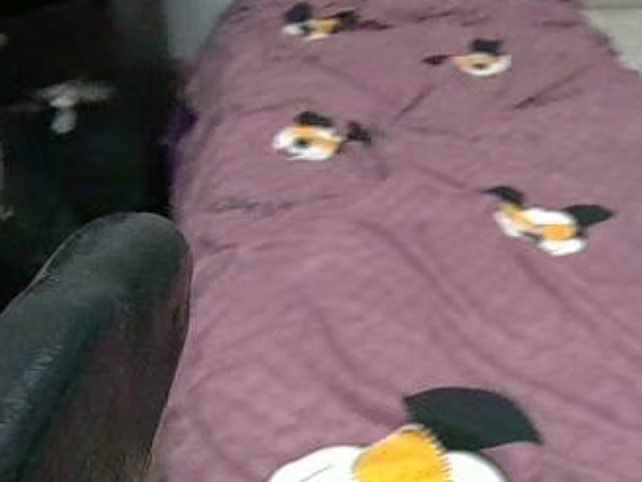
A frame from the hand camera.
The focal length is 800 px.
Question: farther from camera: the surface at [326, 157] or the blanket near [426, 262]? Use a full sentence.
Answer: In terms of distance to the camera, between the surface at [326, 157] and the blanket near [426, 262] the larger belongs to the surface at [326, 157].

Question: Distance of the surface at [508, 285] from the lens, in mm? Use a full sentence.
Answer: The camera sees the surface at [508, 285] at a depth of 717 mm.

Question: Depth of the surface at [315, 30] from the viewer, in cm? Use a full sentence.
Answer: The distance from the camera to the surface at [315, 30] is 131.7 cm.

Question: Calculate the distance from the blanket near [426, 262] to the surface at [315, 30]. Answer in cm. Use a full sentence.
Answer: The blanket near [426, 262] and the surface at [315, 30] are 68.2 cm apart.

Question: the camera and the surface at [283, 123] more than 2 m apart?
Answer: no

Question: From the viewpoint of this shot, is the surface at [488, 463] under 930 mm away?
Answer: yes

